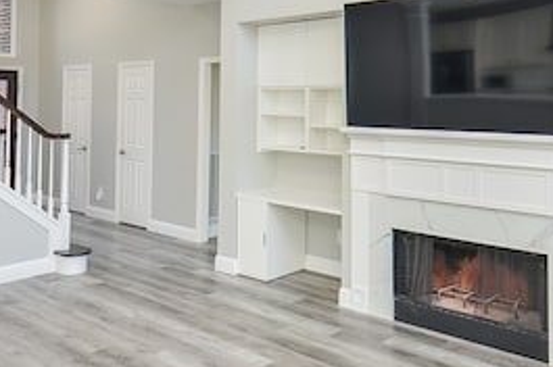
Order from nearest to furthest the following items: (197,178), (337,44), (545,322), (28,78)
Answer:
(545,322) < (337,44) < (197,178) < (28,78)

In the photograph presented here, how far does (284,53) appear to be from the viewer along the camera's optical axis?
552 cm

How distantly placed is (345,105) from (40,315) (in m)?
2.80

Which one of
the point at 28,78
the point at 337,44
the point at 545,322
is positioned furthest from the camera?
the point at 28,78

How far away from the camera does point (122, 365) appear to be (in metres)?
3.87

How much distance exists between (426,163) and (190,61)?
3530mm

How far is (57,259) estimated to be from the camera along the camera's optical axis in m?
5.69

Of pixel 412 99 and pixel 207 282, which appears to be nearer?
pixel 412 99

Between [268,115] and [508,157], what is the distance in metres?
2.40

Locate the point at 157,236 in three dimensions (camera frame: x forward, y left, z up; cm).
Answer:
(731, 142, -59)

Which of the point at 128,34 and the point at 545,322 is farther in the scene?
the point at 128,34

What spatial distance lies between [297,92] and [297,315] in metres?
2.02

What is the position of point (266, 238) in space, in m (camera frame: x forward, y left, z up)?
(5.59, 0.10, -0.47)

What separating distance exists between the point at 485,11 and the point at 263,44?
2347 millimetres

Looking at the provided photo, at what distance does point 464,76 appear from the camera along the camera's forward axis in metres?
4.02

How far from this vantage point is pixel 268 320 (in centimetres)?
471

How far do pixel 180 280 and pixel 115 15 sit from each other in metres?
3.93

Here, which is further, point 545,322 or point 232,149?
point 232,149

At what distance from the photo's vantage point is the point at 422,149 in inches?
171

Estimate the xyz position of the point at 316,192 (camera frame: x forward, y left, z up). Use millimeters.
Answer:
(5807, -372, -60)

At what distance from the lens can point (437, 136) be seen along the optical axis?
423 centimetres

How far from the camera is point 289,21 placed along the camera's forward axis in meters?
5.41

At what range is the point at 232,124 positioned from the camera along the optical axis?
18.4 ft
